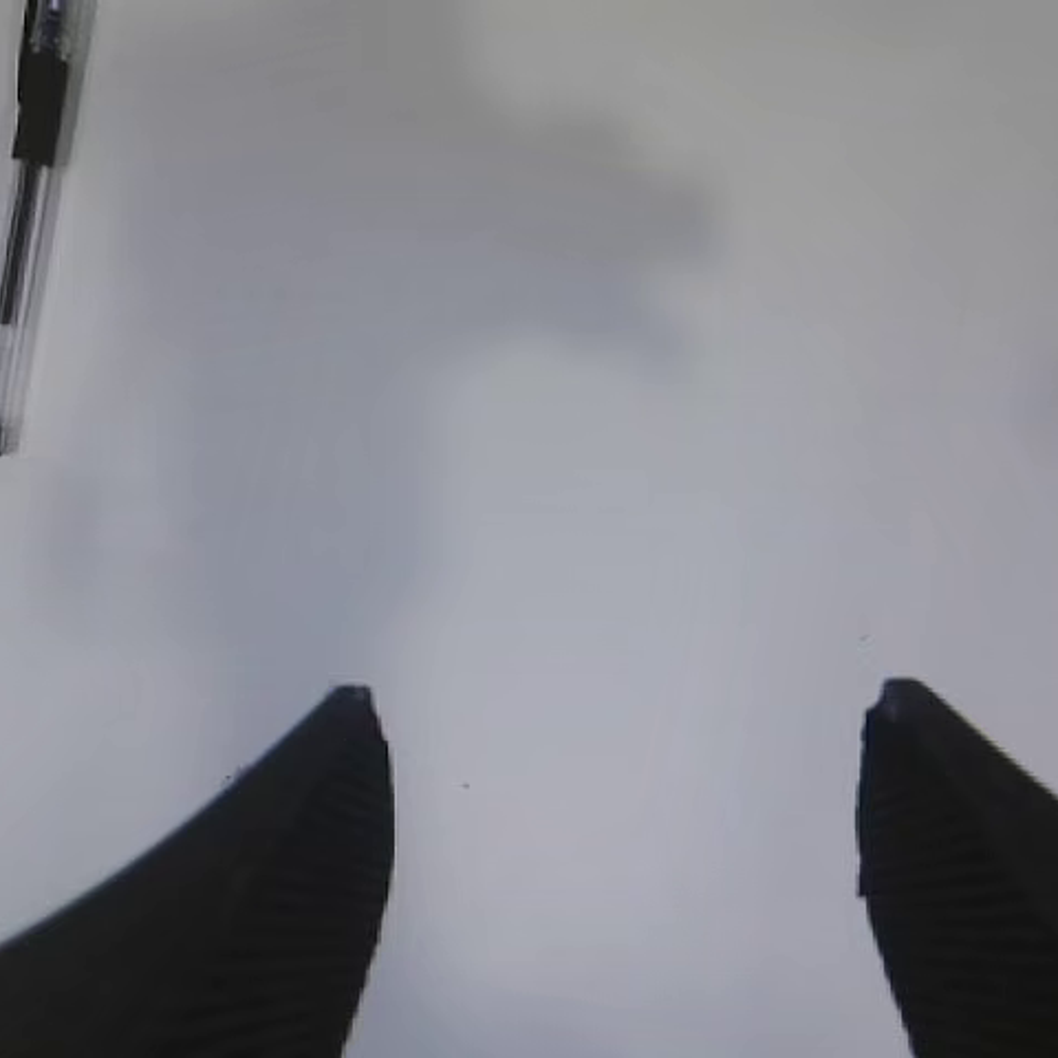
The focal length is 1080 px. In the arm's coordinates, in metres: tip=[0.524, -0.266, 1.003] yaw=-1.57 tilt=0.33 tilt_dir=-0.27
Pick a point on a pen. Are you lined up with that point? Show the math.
Pen: at (58, 45)
Where the gripper would land: (545, 495)
Offset right in the image ≈ -0.134 m
Offset up in the image ≈ 0.128 m
Image right, in the arm's axes = (cos(yaw), sin(yaw)) = (cos(-1.57), sin(-1.57)) = (0.001, -1.000)
Image up, in the arm's axes = (-sin(yaw), cos(yaw)) = (1.000, 0.001)
Move = offset right × image right + offset up × image up = -0.134 × (0.001, -1.000) + 0.128 × (1.000, 0.001) = (0.128, 0.134) m
Goal = tip + move = (0.524, -0.266) + (0.128, 0.134) = (0.652, -0.132) m
Length of the move = √(0.128² + 0.134²) = 0.185 m
Lined up (within 0.02 m)? 0.185 ≥ 0.02, so no
